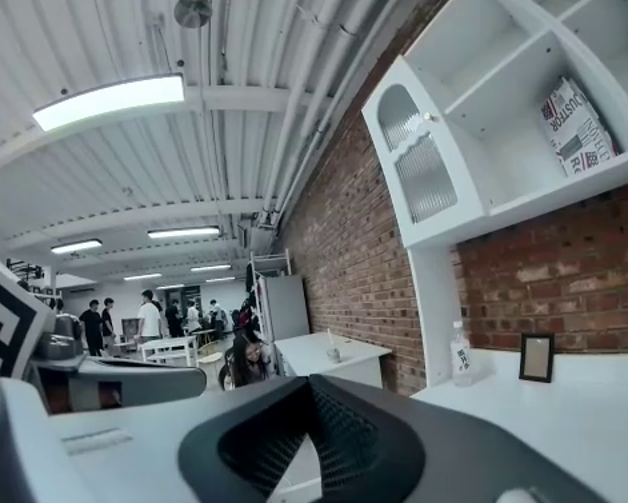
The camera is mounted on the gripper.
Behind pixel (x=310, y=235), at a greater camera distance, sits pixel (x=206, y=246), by 1.44 meters.
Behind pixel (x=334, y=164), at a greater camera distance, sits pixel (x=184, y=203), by 1.07 meters.
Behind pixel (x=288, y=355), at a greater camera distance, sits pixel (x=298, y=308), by 1.09 meters.
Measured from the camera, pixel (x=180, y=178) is 2.25 meters away.
